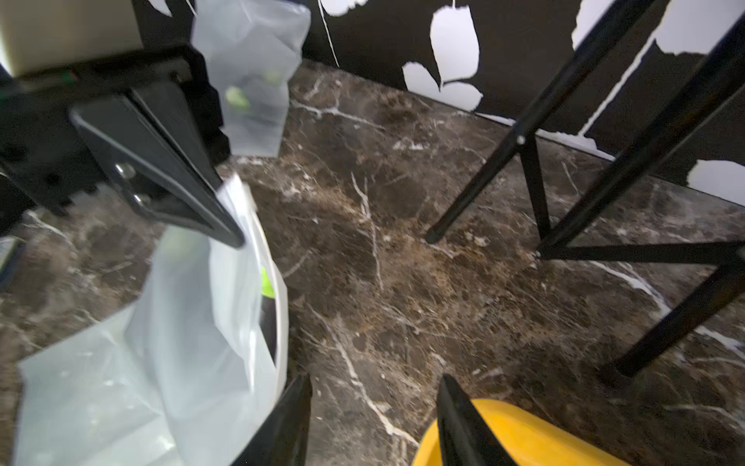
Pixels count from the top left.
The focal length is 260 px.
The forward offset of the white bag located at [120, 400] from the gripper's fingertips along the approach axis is 11.7 centimetres.
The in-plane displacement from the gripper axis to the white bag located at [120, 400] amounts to 27.4 centimetres to the left and 18.6 centimetres down.
